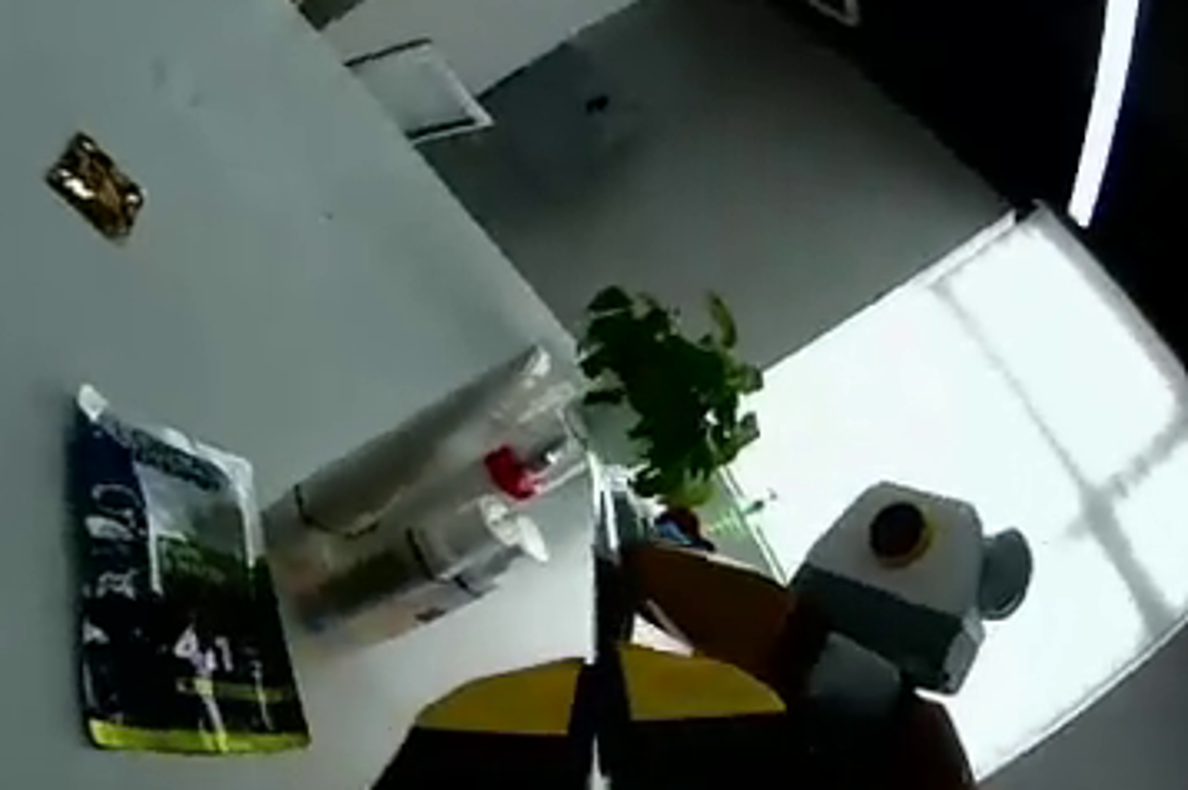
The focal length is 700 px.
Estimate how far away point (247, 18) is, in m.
0.76
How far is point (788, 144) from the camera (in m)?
3.07
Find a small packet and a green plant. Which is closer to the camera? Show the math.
Small packet: pixel (184, 648), depth ≈ 23.8 cm
Green plant: pixel (685, 383), depth ≈ 108.2 cm
Comparison: 23.8 < 108.2
Answer: small packet
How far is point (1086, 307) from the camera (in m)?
2.23
